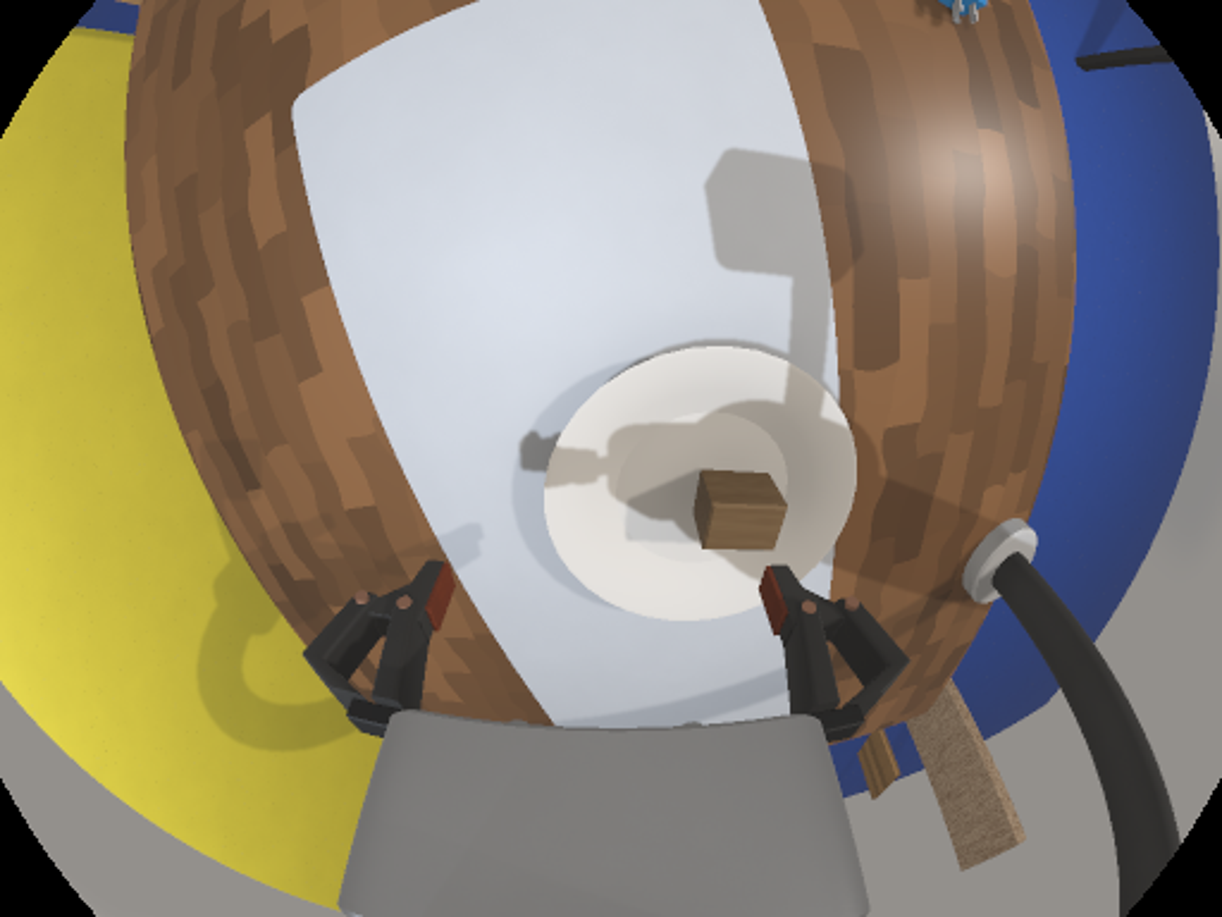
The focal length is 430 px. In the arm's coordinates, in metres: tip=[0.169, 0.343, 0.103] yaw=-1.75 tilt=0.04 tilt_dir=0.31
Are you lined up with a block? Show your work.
Block: pixel (738, 509)
Where the gripper would land: (613, 435)
Gap right in the image ≈ 0.066 m
Gap up in the image ≈ -0.026 m
Image right, in the arm's axes = (cos(yaw), sin(yaw)) = (cos(-1.75), sin(-1.75)) = (-0.178, -0.984)
Image up, in the arm's axes = (-sin(yaw), cos(yaw)) = (0.984, -0.178)
Move = gap right · image right + gap up · image up = 0.066 · (-0.178, -0.984) + (-0.026) · (0.984, -0.178) = (-0.037, -0.060) m
New position = tip + move = (0.169, 0.343) + (-0.037, -0.060) = (0.132, 0.283) m
Distance to move = √((-0.037)² + (-0.060)²) = 0.070 m
Lined up (within 0.02 m)? 0.070 ≥ 0.02, so no
